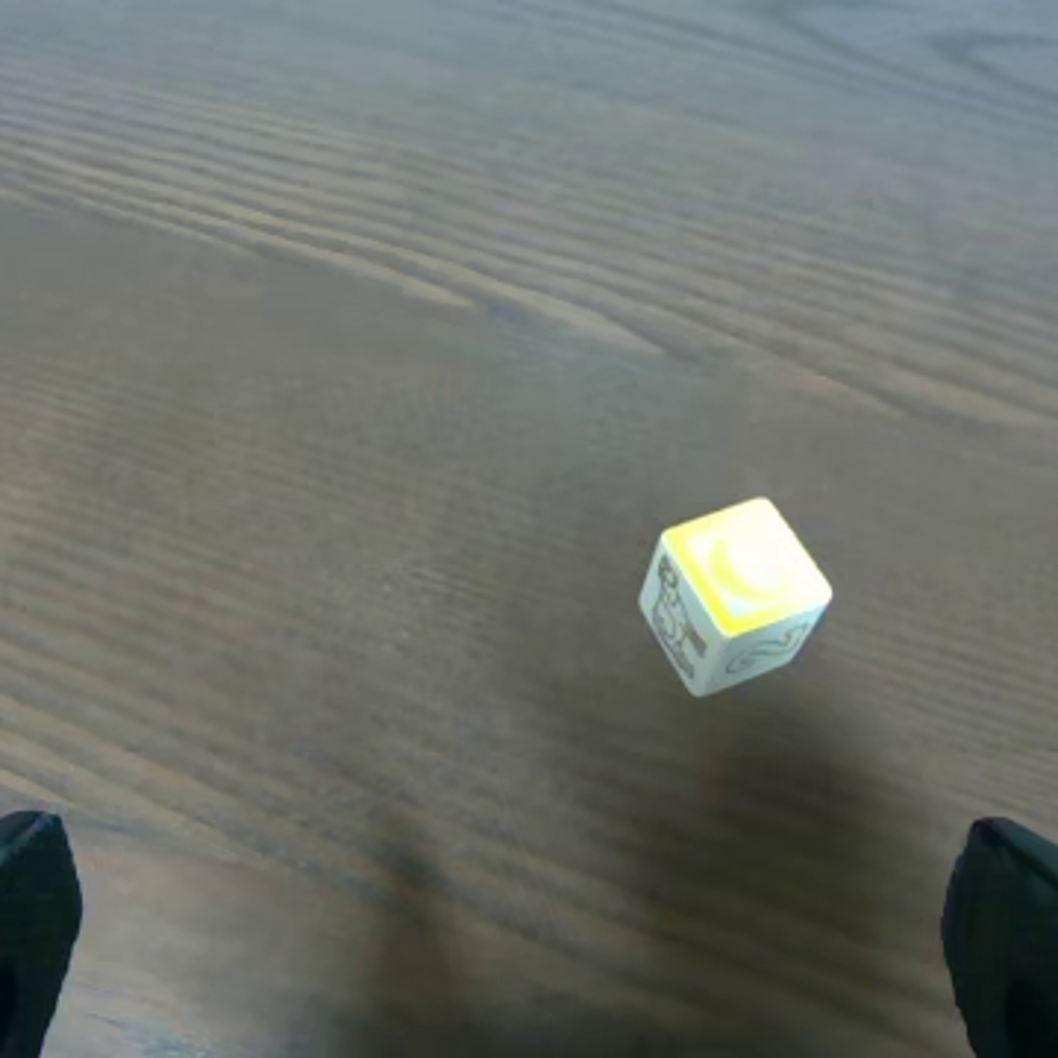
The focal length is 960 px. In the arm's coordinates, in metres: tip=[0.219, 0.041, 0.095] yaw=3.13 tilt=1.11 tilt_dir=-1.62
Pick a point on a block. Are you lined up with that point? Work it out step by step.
Block: at (736, 592)
Where the gripper would land if lowered straight down: (454, 1047)
Offset right in the picture ≈ 0.057 m
Offset up in the picture ≈ 0.085 m
Picture right, in the arm's axes = (cos(yaw), sin(yaw)) = (cos(3.13), sin(3.13)) = (-1.000, 0.012)
Picture up, in the arm's axes = (-sin(yaw), cos(yaw)) = (-0.012, -1.000)
Move = offset right × picture right + offset up × picture up = 0.057 × (-1.000, 0.012) + 0.085 × (-0.012, -1.000) = (-0.058, -0.084) m
Goal = tip + move = (0.219, 0.041) + (-0.058, -0.084) = (0.161, -0.043) m
Length of the move = √((-0.058)² + (-0.084)²) = 0.102 m
Lined up (within 0.02 m)? 0.102 ≥ 0.02, so no
